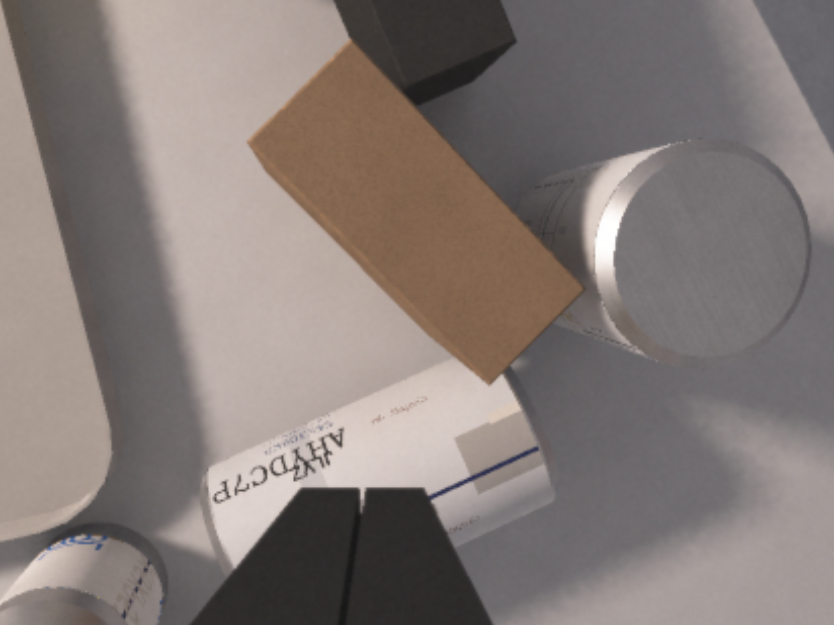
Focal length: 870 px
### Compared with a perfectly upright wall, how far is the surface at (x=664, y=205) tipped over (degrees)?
around 90 deg

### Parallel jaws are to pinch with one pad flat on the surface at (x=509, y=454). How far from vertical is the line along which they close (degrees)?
around 1 deg

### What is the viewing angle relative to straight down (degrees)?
around 9 deg

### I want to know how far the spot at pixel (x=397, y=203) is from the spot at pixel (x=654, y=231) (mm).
around 72 mm

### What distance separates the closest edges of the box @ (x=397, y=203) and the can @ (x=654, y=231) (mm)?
around 4 mm

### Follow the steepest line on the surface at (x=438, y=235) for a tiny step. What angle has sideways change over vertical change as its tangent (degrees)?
around 90 deg

